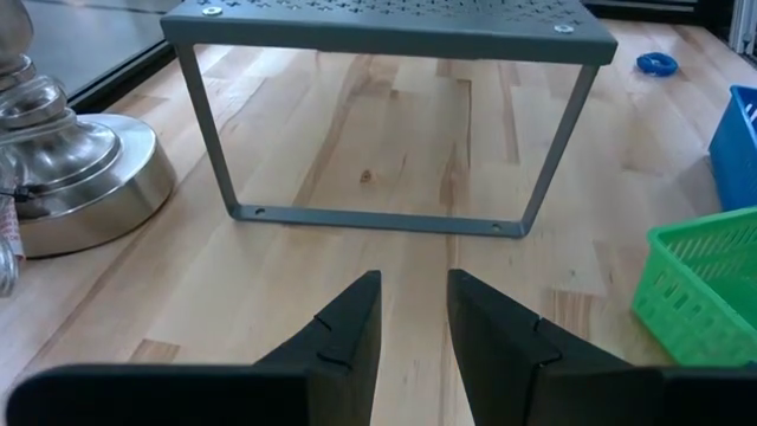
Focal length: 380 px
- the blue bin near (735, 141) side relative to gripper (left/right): Right
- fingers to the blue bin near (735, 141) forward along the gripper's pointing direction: 0.205 meters
